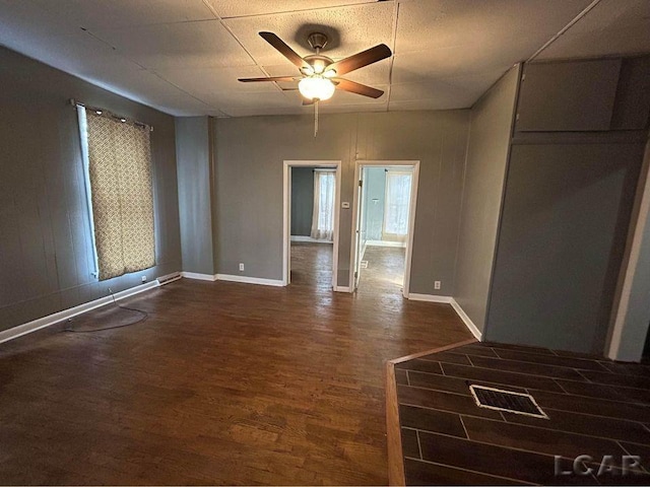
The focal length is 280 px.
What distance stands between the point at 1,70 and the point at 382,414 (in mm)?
4292

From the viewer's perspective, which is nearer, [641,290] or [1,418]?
[1,418]

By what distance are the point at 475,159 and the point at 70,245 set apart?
4.83m

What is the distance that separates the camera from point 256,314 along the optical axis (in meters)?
3.47

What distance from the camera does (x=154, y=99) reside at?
3744mm

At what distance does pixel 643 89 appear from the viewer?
227 centimetres

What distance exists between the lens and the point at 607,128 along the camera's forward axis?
2.34 metres

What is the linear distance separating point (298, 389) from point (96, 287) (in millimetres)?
3024

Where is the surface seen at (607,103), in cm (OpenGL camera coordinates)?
(234, 116, -230)

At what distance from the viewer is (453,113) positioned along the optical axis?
3719mm

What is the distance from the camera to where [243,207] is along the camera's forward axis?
15.1 ft

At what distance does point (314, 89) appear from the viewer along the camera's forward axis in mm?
2100

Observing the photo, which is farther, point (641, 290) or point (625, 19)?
point (641, 290)

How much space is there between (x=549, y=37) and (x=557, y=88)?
0.52 m

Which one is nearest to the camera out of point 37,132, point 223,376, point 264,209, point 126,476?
point 126,476

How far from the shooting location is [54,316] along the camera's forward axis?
302 cm

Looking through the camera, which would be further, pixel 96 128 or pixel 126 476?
pixel 96 128

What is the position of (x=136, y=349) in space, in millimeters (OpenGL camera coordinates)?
(-1753, -987, -2586)

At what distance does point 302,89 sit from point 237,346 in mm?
2356

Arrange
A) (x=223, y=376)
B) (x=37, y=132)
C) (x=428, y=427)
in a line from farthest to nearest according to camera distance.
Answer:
(x=37, y=132) > (x=223, y=376) > (x=428, y=427)

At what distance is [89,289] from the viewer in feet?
11.1

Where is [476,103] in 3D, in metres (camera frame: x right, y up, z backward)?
(1.89, 1.74, -3.46)

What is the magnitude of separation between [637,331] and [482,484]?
2.28 m
